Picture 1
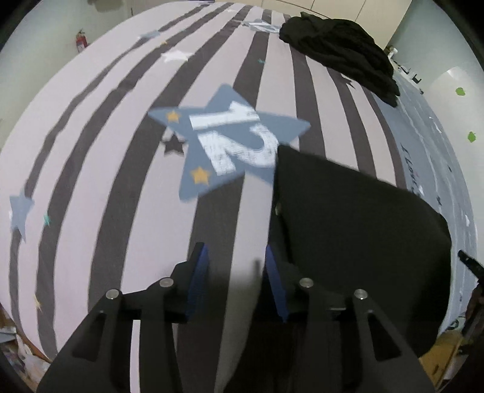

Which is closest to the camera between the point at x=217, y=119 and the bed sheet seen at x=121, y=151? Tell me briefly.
Looks like the bed sheet seen at x=121, y=151.
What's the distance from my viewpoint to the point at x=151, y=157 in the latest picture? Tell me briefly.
148 mm, roughly.
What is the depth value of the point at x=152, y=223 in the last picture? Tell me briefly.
Around 128 mm.
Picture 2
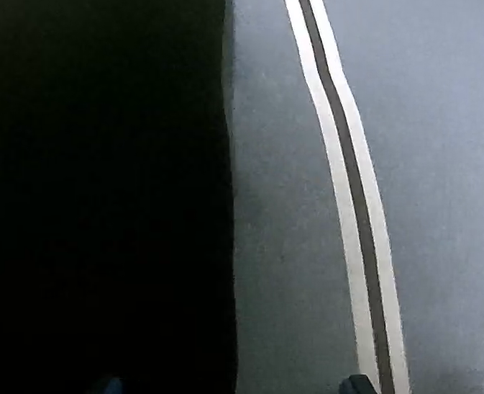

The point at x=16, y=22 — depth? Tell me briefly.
Approximately 125 mm.
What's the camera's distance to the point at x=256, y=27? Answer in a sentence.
The depth is 179 mm.
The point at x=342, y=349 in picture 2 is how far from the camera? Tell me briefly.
Around 132 mm.
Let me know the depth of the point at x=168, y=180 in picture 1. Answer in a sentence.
The point at x=168, y=180 in picture 1 sits about 143 mm away.
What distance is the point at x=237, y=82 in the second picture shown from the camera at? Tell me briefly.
167 mm.
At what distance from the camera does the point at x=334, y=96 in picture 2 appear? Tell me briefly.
Maybe 168 mm.
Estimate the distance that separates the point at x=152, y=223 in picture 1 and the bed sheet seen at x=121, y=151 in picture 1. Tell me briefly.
~79 mm
